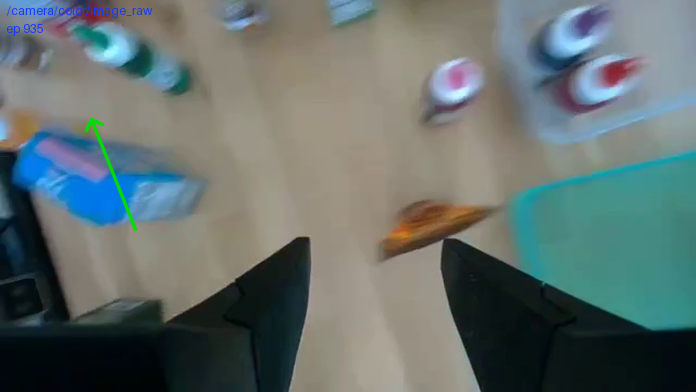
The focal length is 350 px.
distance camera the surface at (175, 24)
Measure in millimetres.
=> Roughly 363 millimetres.
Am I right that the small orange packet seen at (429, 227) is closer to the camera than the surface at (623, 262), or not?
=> Yes.
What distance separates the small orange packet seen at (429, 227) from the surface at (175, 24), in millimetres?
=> Roughly 329 millimetres.
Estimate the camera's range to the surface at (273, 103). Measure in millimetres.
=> Roughly 352 millimetres.
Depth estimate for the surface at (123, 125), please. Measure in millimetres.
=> Roughly 374 millimetres.
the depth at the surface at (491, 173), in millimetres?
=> Roughly 326 millimetres.
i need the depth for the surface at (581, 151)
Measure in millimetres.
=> Roughly 315 millimetres.
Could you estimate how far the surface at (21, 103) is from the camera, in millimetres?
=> Roughly 391 millimetres.
